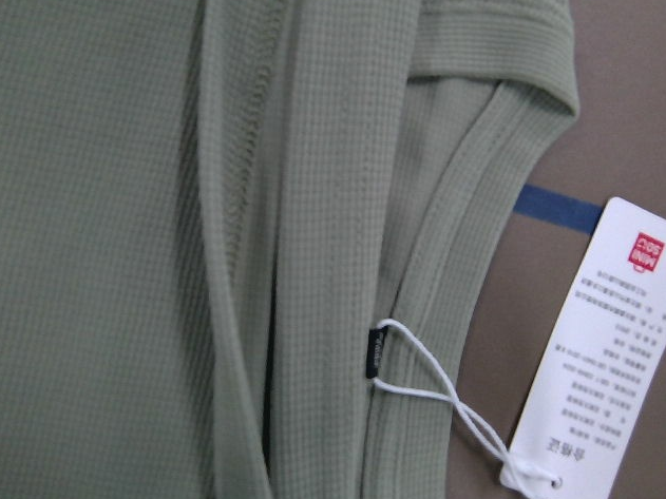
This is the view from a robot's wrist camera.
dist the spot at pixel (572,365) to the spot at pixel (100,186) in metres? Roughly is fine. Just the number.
0.15
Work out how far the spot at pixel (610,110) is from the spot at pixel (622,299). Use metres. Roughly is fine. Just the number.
0.06
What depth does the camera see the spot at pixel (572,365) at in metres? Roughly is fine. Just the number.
0.16
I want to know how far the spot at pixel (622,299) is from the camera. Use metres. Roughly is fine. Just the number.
0.16
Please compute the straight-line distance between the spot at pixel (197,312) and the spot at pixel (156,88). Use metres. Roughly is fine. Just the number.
0.06
